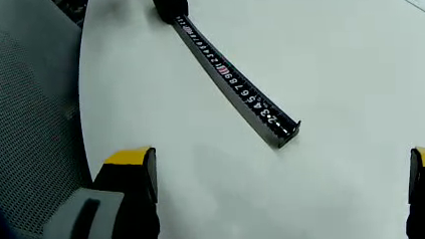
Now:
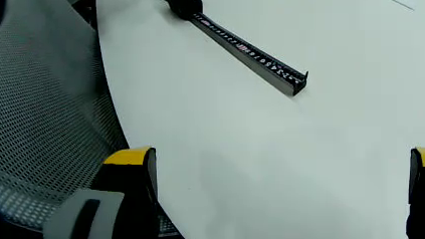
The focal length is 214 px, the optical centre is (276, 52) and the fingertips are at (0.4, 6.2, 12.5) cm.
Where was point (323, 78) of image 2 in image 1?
[321, 106]
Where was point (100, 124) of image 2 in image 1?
[66, 137]
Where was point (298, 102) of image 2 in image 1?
[285, 157]
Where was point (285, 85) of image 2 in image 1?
[270, 133]
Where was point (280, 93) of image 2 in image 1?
[263, 142]
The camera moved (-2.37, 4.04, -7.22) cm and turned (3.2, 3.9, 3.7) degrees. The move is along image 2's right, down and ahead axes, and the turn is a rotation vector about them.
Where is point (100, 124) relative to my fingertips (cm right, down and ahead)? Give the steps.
Same point in image 1: (66, 137)
Lens distortion: too large to triangulate
Estimated depth ≈ 19.7 cm
Right of the camera ≈ -22.8 cm
Down from the camera ≈ 9.4 cm
From the fingertips = (right, down, depth) − fingertips = (-22.8, 9.4, 19.7) − (0.4, 6.2, 12.5) = (-23.2, 3.2, 7.2) cm
Between the fingers? no
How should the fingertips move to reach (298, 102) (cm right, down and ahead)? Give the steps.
Same point in image 1: (285, 157)
Lens distortion: large, but it has little effect on this depth
Corrected for the turn = (285, 157) rotated by (-3.2, -3.9, -3.7) degrees = (278, 172)
Shift in y = 172 − 102 = 70 px
Pixels from centre = 172 − 52 = 120 px
Depth = (focal length × move down − pixels from centre × move ahead) ÷ shift = (214 × 4.04 − 120 × (-7.22)) ÷ 70 = (864.56 − (-866.4)) ÷ 70 = 1730.96 ÷ 70 = 24.7 cm
Right of the camera ≈ 2.7 cm
Down from the camera ≈ 6.0 cm
From the fingertips = (right, down, depth) − fingertips = (2.7, 6.0, 24.7) − (0.4, 6.2, 12.5) = (2.3, -0.2, 12.2) cm
Between the fingers? no
